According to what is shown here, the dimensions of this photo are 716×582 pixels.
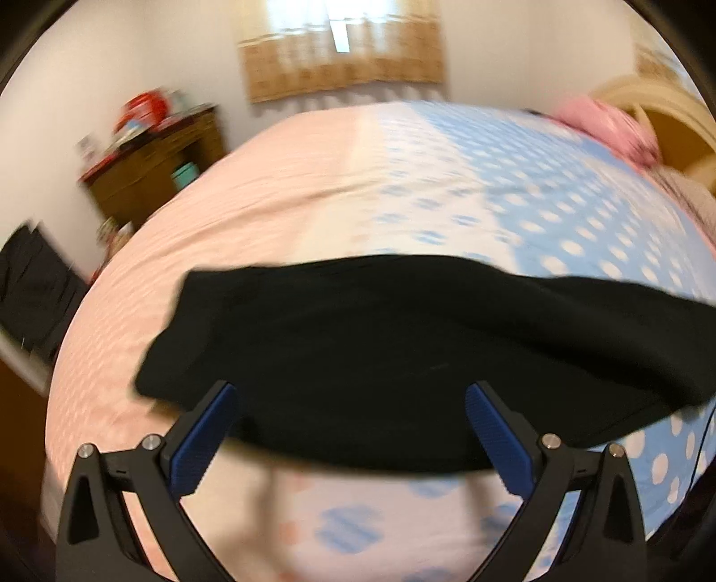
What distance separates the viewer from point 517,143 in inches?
20.06

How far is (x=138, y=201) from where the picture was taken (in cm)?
118.6

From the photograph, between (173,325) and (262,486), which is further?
(173,325)

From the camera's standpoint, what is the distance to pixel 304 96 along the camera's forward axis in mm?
1667

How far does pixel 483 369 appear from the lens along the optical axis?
0.505 feet

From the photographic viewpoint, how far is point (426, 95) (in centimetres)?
158.1

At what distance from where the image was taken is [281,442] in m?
0.14

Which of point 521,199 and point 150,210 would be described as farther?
point 150,210

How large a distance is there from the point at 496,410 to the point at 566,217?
35.0 cm

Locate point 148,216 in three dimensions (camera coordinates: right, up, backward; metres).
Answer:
(-1.215, 0.541, -1.266)

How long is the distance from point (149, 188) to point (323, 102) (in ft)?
4.66

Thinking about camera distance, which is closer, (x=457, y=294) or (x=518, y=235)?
(x=457, y=294)

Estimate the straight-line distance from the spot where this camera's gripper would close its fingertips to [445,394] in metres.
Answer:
0.06

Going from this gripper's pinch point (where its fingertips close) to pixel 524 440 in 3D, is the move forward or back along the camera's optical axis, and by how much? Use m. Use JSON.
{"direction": "back", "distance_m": 0.068}

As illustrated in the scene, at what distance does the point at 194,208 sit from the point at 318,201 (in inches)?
8.75

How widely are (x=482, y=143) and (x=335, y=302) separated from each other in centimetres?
57.3

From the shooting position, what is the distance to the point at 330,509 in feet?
0.38

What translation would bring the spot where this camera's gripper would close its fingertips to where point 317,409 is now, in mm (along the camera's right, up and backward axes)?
(-17, -22, -14)

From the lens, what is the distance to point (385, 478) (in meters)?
0.13

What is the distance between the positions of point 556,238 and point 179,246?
46.6 cm

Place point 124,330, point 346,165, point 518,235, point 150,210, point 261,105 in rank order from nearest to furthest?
point 124,330 → point 518,235 → point 346,165 → point 150,210 → point 261,105

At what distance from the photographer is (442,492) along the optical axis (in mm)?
116

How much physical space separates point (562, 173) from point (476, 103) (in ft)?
6.06

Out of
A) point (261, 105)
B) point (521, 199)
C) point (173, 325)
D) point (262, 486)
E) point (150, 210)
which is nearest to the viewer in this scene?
point (262, 486)

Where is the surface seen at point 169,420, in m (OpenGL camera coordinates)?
(-0.124, -0.079, -0.148)

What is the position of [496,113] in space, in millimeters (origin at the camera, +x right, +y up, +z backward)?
(656, 858, -864)

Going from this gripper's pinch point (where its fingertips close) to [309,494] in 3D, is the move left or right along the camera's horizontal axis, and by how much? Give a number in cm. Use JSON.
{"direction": "left", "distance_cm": 2.1}
